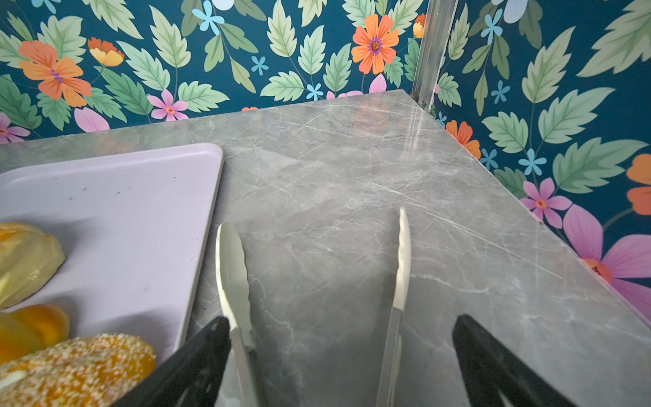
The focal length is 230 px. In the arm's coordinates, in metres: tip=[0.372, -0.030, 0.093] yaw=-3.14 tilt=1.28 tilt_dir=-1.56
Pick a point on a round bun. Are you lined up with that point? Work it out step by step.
Round bun: at (84, 372)
Spot straight below the gripper: (343, 374)
Offset right in the picture ≈ -0.134 m
Offset up in the picture ≈ -0.005 m
Picture right, in the arm's axes = (cos(yaw), sin(yaw)) = (cos(-3.14), sin(-3.14)) = (-1.000, -0.002)
Picture up, in the arm's axes = (-sin(yaw), cos(yaw)) = (0.002, -1.000)
Move = offset right * picture right + offset up * picture up = -0.134 * (-1.000, -0.002) + (-0.005) * (0.002, -1.000) = (0.134, 0.005) m
New position = tip + move = (0.372, -0.030) + (0.134, 0.005) = (0.506, -0.025) m
Distance to move = sqrt(0.134^2 + 0.005^2) = 0.134 m
Lined up (within 0.02 m)? 0.134 >= 0.02, so no
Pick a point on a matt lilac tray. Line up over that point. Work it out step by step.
Matt lilac tray: at (125, 208)
Spot straight below the gripper: (343, 374)
Offset right in the picture ≈ -0.235 m
Offset up in the picture ≈ 0.140 m
Picture right, in the arm's axes = (cos(yaw), sin(yaw)) = (cos(-3.14), sin(-3.14)) = (-1.000, -0.002)
Picture up, in the arm's axes = (-sin(yaw), cos(yaw)) = (0.002, -1.000)
Move = offset right * picture right + offset up * picture up = -0.235 * (-1.000, -0.002) + 0.140 * (0.002, -1.000) = (0.235, -0.140) m
New position = tip + move = (0.372, -0.030) + (0.235, -0.140) = (0.607, -0.170) m
Distance to move = sqrt(0.235^2 + (-0.140)^2) = 0.274 m
Lined up before moving (within 0.02 m)? 0.274 >= 0.02, so no
